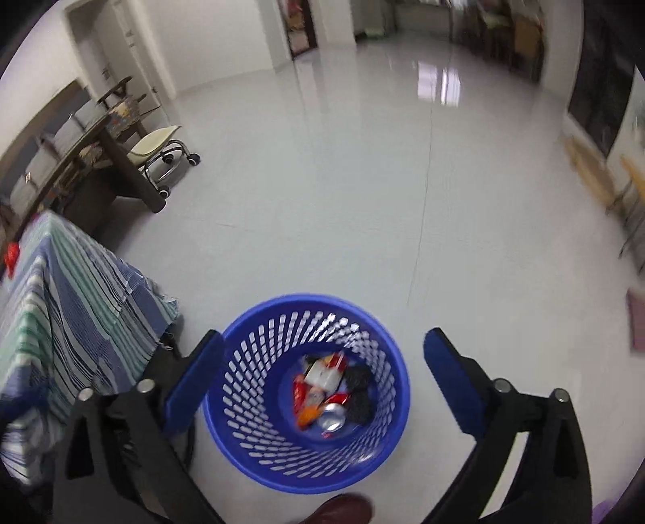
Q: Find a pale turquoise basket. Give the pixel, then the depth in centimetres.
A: This image doesn't seem to have a pale turquoise basket in it.
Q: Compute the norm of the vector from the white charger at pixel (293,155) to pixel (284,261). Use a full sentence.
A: There isn't a white charger in this view.
